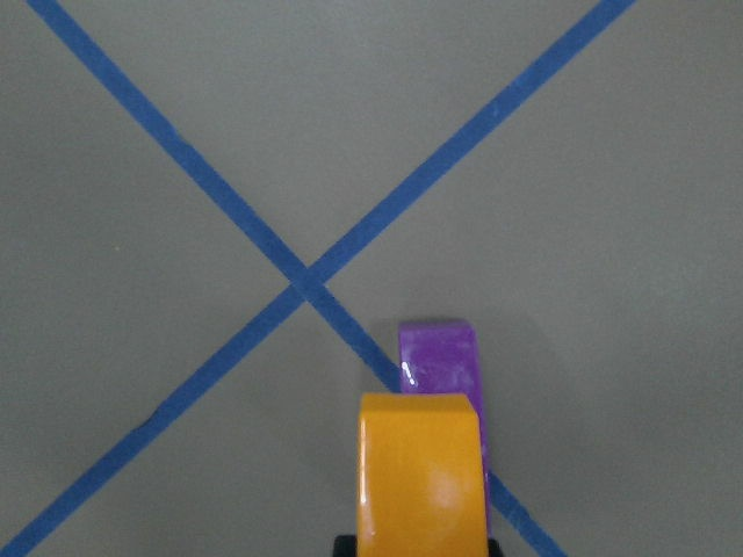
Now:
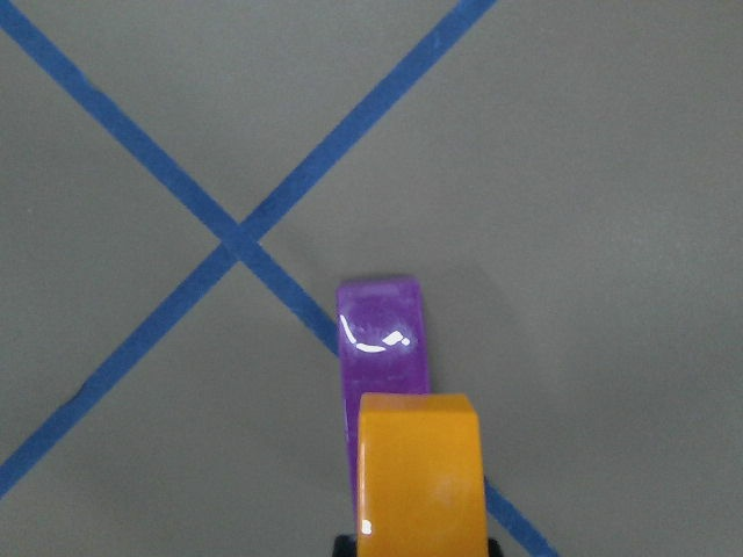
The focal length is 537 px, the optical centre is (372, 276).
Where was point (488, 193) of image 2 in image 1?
[537, 247]
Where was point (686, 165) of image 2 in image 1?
[720, 228]
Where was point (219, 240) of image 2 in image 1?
[289, 282]
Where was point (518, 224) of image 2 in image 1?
[564, 277]
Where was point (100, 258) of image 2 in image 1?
[179, 294]
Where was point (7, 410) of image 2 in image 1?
[83, 431]
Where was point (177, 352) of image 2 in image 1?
[244, 382]
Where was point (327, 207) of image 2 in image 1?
[390, 255]
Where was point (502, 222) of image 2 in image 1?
[549, 274]
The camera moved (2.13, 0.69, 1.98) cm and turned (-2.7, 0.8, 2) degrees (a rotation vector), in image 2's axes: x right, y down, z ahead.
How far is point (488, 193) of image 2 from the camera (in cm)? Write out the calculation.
Match in image 1: (537, 247)
Lens distortion: small
With the camera's turn undone = (537, 247) rotated by (2.7, -0.8, -2) degrees = (528, 216)
Parallax in x = 528 - 488 = 40 px
Pixels from centre = 528 - 372 = 156 px
Depth = (focal length * move right - pixels from centre * move ahead) / parallax = (537 * 2.13 - 156 * 1.98) / 40 = (1143.81 - 308.88) / 40 = 834.93 / 40 = 20.9 cm
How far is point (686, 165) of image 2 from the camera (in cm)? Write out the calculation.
Match in image 1: (720, 228)
Lens distortion: small
With the camera's turn undone = (720, 228) rotated by (2.7, -0.8, -2) degrees = (709, 191)
Parallax in y = 191 - 165 = 26 px
Pixels from centre = 191 - 276 = -85 px
Depth = (focal length * move down - pixels from centre * move ahead) / parallax = (537 * 0.69 - (-85) * 1.98) / 26 = (370.53 - (-168.3)) / 26 = 538.83 / 26 = 20.7 cm
